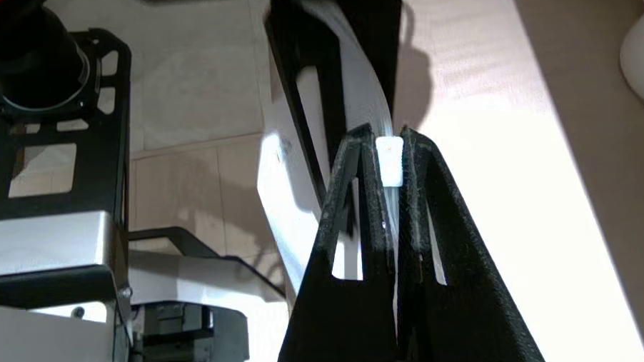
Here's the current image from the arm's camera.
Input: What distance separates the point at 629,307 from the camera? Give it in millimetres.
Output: 275mm
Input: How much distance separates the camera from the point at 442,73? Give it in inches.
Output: 13.5in
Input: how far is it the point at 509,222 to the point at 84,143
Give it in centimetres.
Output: 41.9cm
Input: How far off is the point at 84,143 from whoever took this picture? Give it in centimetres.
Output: 48.5cm
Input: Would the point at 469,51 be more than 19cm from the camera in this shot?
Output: yes
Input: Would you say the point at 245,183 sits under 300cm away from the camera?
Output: yes
